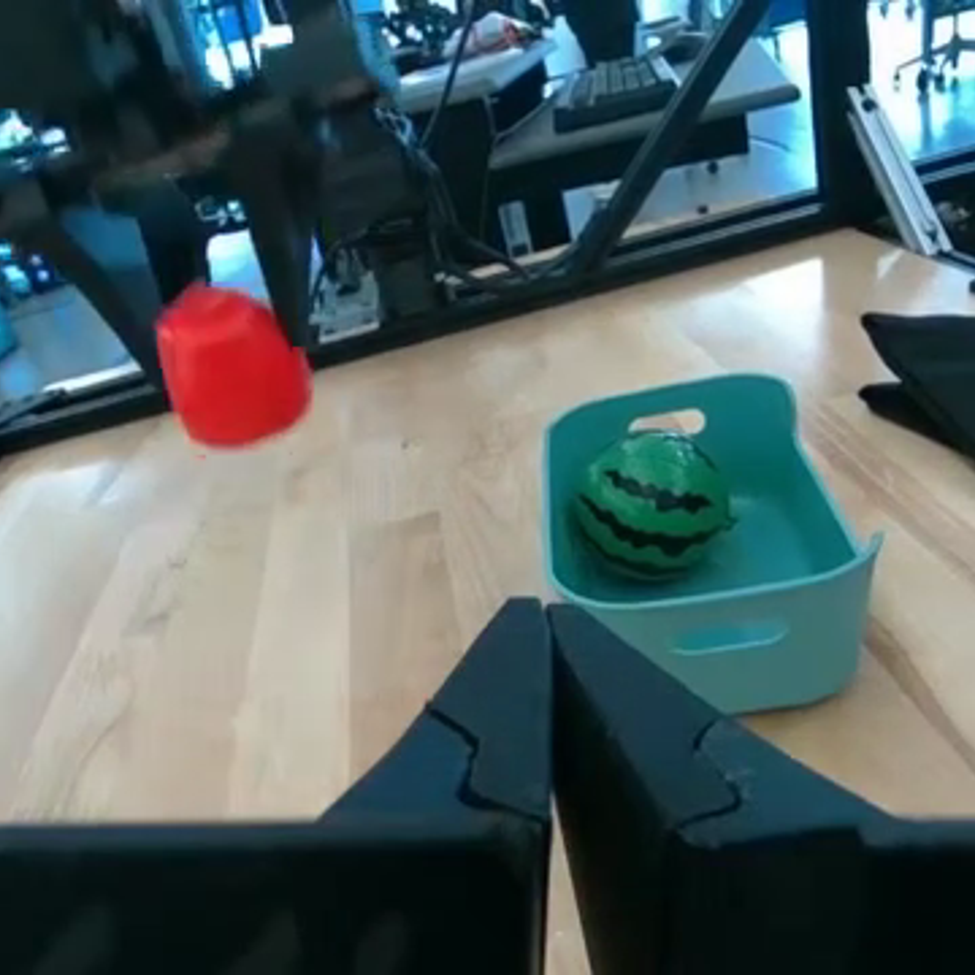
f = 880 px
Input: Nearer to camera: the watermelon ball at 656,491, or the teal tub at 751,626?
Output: The teal tub
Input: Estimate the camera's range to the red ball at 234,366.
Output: 314 mm
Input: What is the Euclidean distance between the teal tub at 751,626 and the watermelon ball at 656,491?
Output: 86 mm
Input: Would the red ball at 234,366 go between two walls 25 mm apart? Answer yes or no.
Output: No
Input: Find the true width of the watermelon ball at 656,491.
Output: 59 mm
